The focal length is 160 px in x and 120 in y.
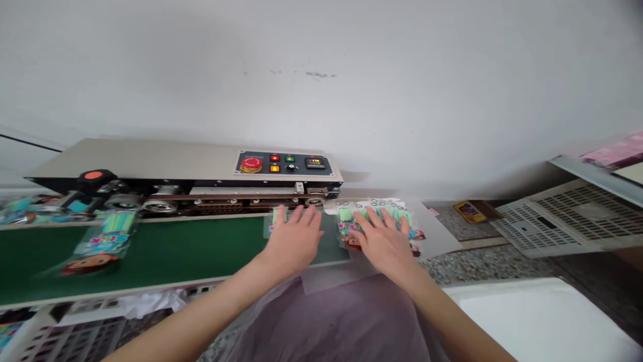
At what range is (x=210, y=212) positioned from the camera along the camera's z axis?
356 mm

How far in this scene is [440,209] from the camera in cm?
130.8

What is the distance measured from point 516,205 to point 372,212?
1.551m

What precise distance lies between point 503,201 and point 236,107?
6.544ft

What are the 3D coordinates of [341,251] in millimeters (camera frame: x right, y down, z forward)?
(41, 200, 346)

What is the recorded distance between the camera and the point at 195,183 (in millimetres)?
329

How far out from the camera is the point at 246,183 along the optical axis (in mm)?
342

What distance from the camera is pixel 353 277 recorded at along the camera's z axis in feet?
1.002

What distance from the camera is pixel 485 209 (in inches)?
53.02

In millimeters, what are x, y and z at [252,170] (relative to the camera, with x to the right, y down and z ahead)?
(-153, -30, 350)

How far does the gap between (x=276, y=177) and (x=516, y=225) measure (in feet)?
5.955

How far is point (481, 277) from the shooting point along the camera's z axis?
94.2 cm

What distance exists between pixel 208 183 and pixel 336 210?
0.296 meters

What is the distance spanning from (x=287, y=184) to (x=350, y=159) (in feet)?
1.988

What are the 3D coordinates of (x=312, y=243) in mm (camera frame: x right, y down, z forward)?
(-14, 129, 251)

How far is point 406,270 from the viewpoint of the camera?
239 mm

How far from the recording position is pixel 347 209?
0.410 meters
